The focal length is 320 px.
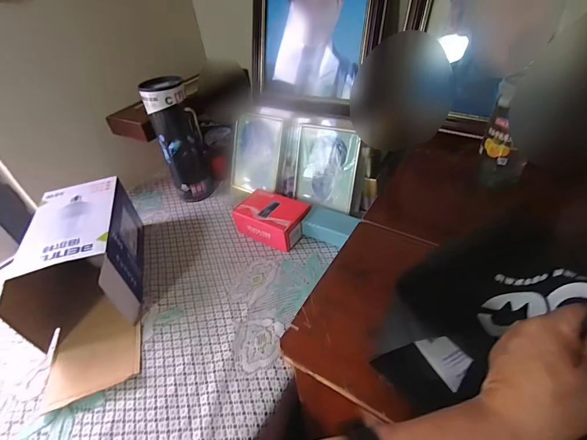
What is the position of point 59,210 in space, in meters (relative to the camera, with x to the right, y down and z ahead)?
(-0.429, -0.018, 0.594)

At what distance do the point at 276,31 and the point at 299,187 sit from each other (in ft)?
1.258

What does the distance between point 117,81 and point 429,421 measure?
1091 millimetres

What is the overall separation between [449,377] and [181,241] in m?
0.588

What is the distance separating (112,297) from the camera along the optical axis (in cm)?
50.9

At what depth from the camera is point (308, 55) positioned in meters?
0.758

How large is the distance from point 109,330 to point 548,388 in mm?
603

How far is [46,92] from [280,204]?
614 mm

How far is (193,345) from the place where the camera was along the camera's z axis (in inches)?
20.56

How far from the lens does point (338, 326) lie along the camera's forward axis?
1.176 ft

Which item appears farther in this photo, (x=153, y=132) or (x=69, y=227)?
(x=153, y=132)

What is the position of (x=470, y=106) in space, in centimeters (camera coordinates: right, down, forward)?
(33.4, -21.4, 61.2)

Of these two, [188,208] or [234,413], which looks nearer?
[234,413]

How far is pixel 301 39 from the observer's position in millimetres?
754

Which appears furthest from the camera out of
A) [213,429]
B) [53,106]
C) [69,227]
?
[53,106]

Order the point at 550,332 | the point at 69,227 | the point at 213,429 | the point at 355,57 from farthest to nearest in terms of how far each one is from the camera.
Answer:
the point at 355,57 → the point at 69,227 → the point at 213,429 → the point at 550,332

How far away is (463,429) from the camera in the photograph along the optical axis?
211 mm

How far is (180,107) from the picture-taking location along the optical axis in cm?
69.4

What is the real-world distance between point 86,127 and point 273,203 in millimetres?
582

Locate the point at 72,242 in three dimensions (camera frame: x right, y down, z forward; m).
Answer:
(-0.360, 0.037, 0.525)

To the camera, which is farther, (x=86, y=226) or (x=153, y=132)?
(x=153, y=132)

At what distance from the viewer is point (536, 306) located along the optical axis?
30.1 centimetres

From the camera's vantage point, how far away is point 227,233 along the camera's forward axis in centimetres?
72.6
